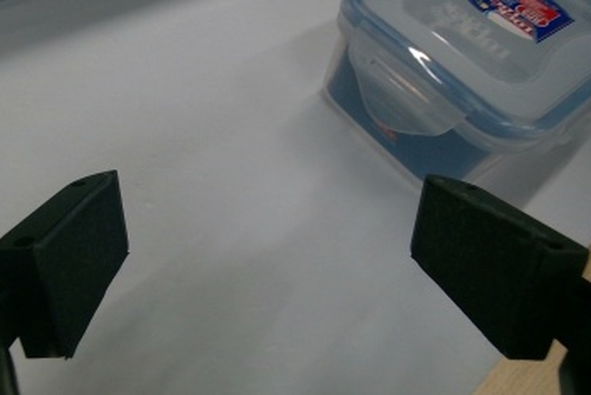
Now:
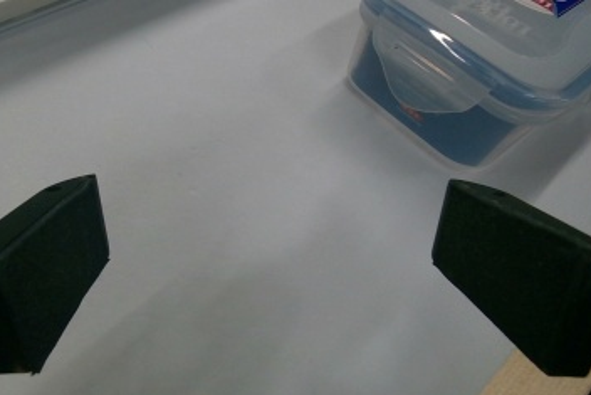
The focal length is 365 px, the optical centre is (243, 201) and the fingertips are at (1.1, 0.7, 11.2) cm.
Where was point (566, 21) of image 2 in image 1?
[545, 47]
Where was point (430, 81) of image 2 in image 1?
[406, 101]
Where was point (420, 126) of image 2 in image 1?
[394, 146]
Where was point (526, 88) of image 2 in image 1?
[502, 115]
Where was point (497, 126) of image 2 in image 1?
[471, 153]
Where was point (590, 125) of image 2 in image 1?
[562, 158]
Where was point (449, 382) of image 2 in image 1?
out of view
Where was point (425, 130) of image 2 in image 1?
[399, 150]
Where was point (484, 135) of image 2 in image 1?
[457, 161]
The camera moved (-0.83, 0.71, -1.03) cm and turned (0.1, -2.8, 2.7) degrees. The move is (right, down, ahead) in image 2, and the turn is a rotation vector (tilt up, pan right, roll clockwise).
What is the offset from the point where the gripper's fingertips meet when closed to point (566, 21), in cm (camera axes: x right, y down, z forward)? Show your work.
Same point in image 1: (545, 47)
Lens distortion: small
With the camera's turn undone = (545, 47) rotated by (-0.1, 2.8, -2.7) degrees = (568, 26)
Parallax in y = 26 - 21 = 5 px, too small to triangulate
Estimated depth: about 13.5 cm
Right of the camera: about 12.1 cm
Down from the camera: about -6.7 cm
Offset = (right, down, depth) - fingertips = (12.1, -6.7, 13.5) - (1.1, 0.7, 11.2) = (11.0, -7.4, 2.3) cm
Between the fingers? no
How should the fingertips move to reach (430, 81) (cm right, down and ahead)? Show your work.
Same point in image 1: (406, 101)
Lens distortion: small
With the camera's turn undone = (406, 101) rotated by (-0.1, 2.8, -2.7) degrees = (423, 91)
Parallax in y = 91 - 81 = 10 px
Pixels from centre = 91 - 201 = -110 px
Depth = (focal length * move down - pixels from centre * move ahead) / parallax = (365 * 0.71 - (-110) * (-1.03)) / 10 = (259.15 - 113.3) / 10 = 145.85 / 10 = 14.6 cm
Right of the camera = (x - centre x) * depth / focal length = (430 - 243) * 14.6 / 365 = 7.5 cm
Down from the camera = (y - centre y) * depth / focal length = (81 - 201) * 14.6 / 365 = -4.8 cm
Offset = (right, down, depth) - fingertips = (7.5, -4.8, 14.6) - (1.1, 0.7, 11.2) = (6.4, -5.5, 3.4) cm
Between the fingers? no
